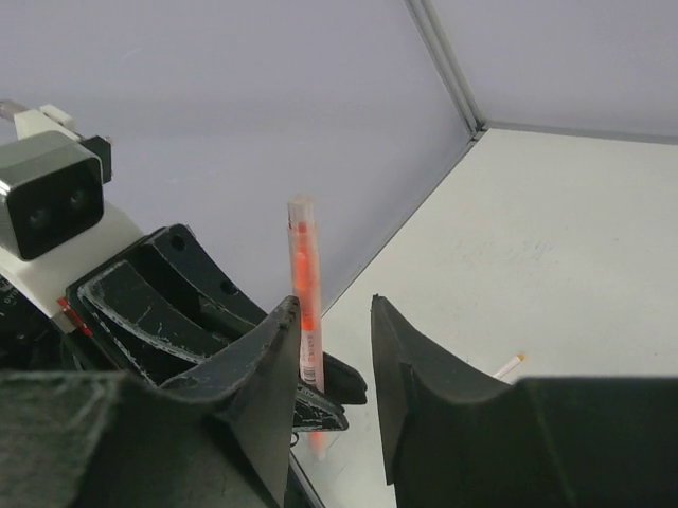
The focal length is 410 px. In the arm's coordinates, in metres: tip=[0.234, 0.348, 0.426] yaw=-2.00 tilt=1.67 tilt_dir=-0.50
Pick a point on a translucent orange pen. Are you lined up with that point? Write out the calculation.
Translucent orange pen: at (300, 209)
Going straight down, the gripper lands at: (336, 305)
Gap right in the picture ≈ 0.010 m, after correcting for the viewing angle (in raw pixels, the point is left of the landing spot)
Gap up in the picture ≈ 0.009 m
Picture right, in the arm's axes = (cos(yaw), sin(yaw)) = (cos(-2.00), sin(-2.00)) = (-0.416, -0.909)
Picture up, in the arm's axes = (-sin(yaw), cos(yaw)) = (0.909, -0.416)
Move = gap right * picture right + gap up * picture up = 0.010 * (-0.416, -0.909) + 0.009 * (0.909, -0.416) = (0.004, -0.013) m
New position = tip + move = (0.234, 0.348) + (0.004, -0.013) = (0.238, 0.335) m
Distance to move = sqrt(0.004^2 + (-0.013)^2) = 0.014 m
Lined up (within 0.02 m)? 0.014 < 0.02, so yes
